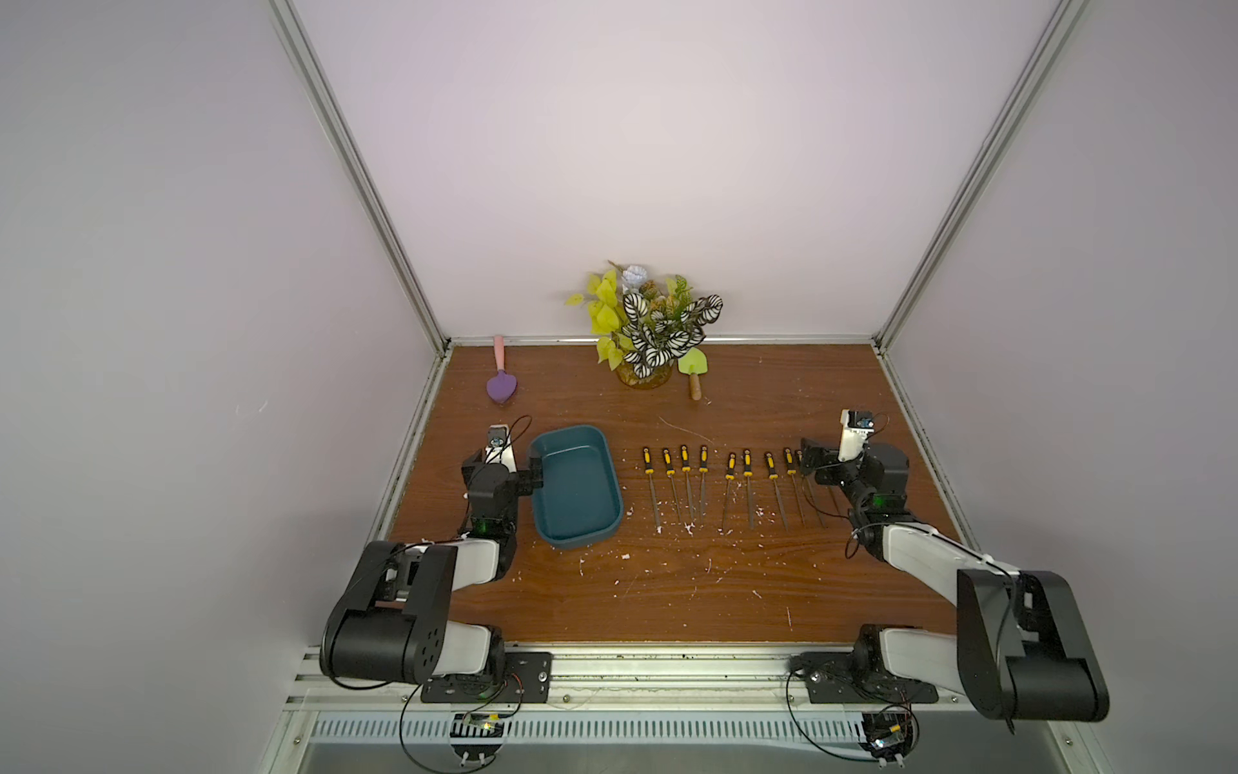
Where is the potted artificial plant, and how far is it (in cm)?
(641, 326), 90.1 cm
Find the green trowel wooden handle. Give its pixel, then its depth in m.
(695, 364), 1.193 m
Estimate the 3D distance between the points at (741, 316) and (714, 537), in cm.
57.3
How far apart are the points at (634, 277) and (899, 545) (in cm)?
66.2
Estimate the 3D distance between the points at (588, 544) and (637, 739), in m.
0.31
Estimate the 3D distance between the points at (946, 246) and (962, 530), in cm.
60.1
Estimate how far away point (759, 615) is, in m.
0.81
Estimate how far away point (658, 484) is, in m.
0.98
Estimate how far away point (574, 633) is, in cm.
79.9
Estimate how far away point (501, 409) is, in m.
1.12
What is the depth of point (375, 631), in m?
0.44
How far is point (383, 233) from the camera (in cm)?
99.5
